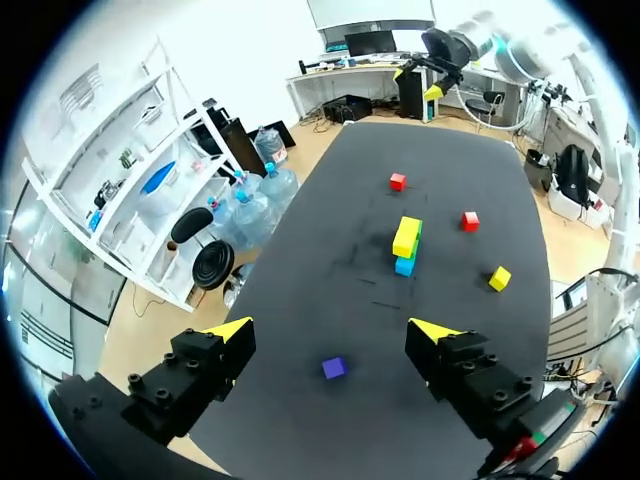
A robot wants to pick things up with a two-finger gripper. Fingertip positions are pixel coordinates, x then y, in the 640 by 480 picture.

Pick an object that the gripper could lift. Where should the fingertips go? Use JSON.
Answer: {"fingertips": [[454, 213], [481, 237]]}

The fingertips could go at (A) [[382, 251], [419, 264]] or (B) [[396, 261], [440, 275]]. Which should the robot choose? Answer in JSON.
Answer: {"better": "A", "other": "finger_hits_object"}

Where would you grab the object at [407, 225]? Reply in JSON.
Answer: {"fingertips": [[391, 239], [420, 247]]}

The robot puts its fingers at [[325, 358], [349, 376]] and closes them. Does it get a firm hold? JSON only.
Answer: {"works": true}

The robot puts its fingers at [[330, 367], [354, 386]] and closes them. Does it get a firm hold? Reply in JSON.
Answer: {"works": false, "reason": "finger_hits_object"}

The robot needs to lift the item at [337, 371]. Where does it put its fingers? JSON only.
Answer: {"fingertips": [[321, 371], [352, 363]]}

